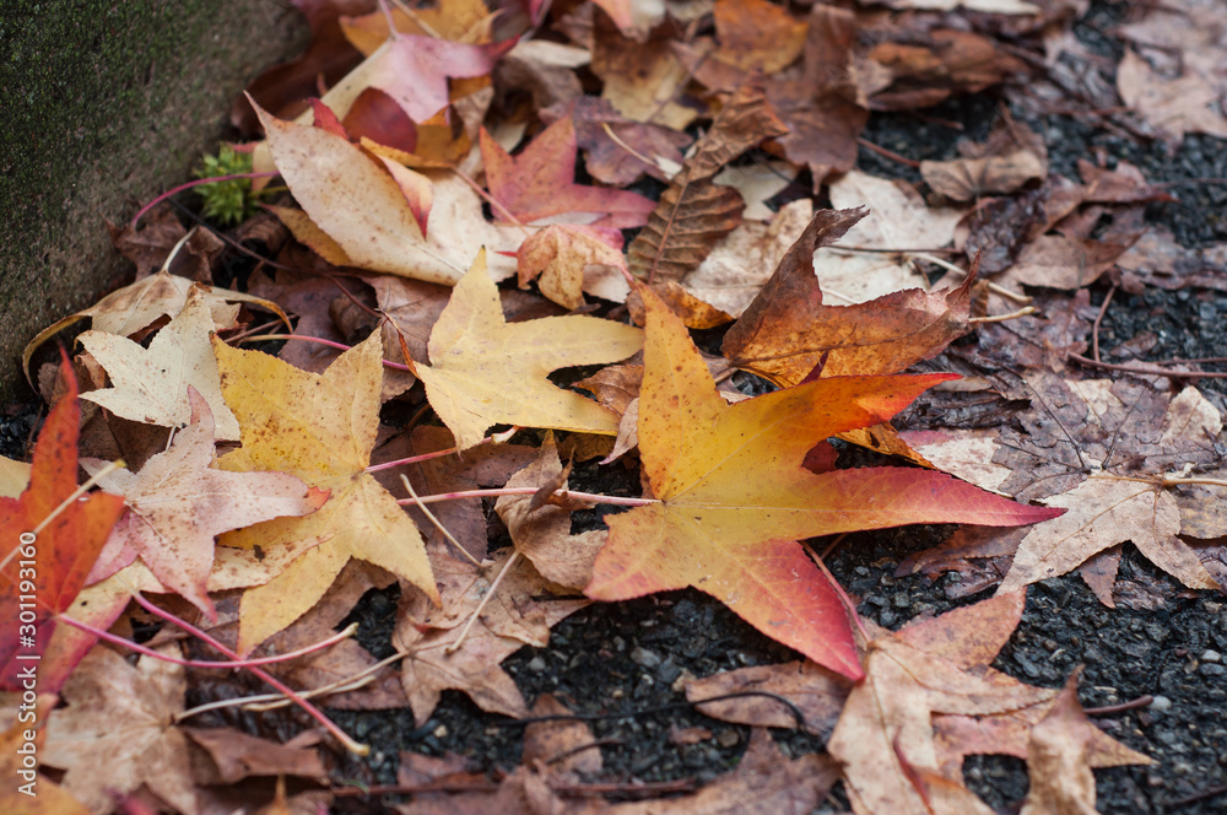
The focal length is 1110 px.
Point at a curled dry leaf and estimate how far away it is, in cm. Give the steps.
Position in the image: (149, 309)
Edge pixels: (26, 346), (276, 305)
Size in pixels = sqrt((276 - 26)^2 + (346 - 305)^2) = 253 px
True size ≈ 8.0 cm
Depth = focal length * true size / size in pixels = 1110 * 8.0 / 253 = 35.1 cm
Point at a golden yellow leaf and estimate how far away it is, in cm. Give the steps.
Position in the image: (324, 462)
Edge pixels: (302, 371), (326, 589)
Size in pixels = sqrt((326 - 302)^2 + (589 - 371)^2) = 219 px
True size ≈ 5.9 cm
Depth = focal length * true size / size in pixels = 1110 * 5.9 / 219 = 29.9 cm
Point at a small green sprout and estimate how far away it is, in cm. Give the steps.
Position in the image: (230, 190)
Edge pixels: (223, 145), (230, 224)
Size in pixels = sqrt((230 - 223)^2 + (224 - 145)^2) = 79 px
True size ≈ 2.8 cm
Depth = focal length * true size / size in pixels = 1110 * 2.8 / 79 = 39.3 cm
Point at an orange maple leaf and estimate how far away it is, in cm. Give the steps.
Position in the image: (766, 492)
Edge pixels: (644, 470), (1046, 518)
Size in pixels = sqrt((1046 - 644)^2 + (518 - 470)^2) = 405 px
True size ≈ 10.6 cm
Depth = focal length * true size / size in pixels = 1110 * 10.6 / 405 = 29.1 cm
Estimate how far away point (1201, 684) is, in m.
0.29
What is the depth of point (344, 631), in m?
0.29
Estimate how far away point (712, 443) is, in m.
0.30
